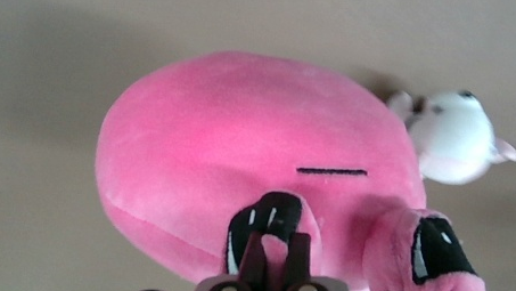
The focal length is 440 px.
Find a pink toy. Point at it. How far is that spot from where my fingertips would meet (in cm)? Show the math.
Where the fingertips would meet: pixel (278, 274), depth ≈ 16.4 cm
Pink toy: pixel (215, 131), depth ≈ 19.3 cm
Forward = object depth - fingertip depth = 19.3 - 16.4 = 2.9 cm
Right of the fingertips ≈ -2.9 cm
Down from the fingertips ≈ -5.2 cm
Total distance = sqrt(forward^2 + right^2 + down^2) = sqrt(2.9^2 + (-2.9)^2 + (-5.2)^2) = 6.6 cm
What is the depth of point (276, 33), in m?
0.57
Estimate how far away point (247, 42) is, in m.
0.57
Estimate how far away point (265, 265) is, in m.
0.14
